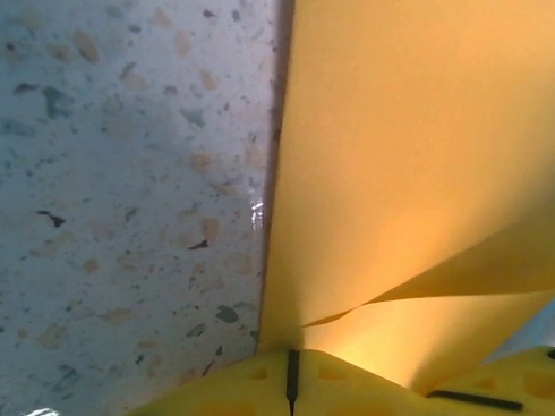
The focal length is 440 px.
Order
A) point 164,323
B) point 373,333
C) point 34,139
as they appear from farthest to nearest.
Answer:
point 373,333 > point 164,323 > point 34,139

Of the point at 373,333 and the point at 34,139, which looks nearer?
the point at 34,139

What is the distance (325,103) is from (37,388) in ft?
0.20

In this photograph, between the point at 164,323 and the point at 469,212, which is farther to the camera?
the point at 469,212

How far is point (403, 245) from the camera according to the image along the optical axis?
9.4cm

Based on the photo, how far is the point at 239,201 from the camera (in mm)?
70

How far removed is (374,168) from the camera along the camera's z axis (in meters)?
0.08

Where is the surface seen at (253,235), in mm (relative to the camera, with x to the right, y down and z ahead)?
(-4, 5, 75)

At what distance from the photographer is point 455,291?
111 mm

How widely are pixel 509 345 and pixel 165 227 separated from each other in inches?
5.12

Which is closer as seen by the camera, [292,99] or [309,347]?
[292,99]

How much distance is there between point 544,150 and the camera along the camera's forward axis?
10.6 centimetres

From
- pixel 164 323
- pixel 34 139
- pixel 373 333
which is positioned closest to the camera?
pixel 34 139

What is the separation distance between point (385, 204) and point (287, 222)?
0.02 m

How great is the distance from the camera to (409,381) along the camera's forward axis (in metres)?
0.12

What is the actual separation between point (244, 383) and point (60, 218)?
0.04 m

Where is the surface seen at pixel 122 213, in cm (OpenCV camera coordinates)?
(-2.2, 0.1, 6.2)

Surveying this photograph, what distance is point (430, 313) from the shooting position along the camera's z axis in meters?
0.11

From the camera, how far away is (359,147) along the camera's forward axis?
77 mm

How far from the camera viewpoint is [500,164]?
3.92 inches

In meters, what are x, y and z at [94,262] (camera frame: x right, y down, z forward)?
(-0.026, 0.008, 0.063)

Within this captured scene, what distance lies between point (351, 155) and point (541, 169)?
62mm

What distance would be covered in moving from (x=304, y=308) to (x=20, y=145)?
57 mm
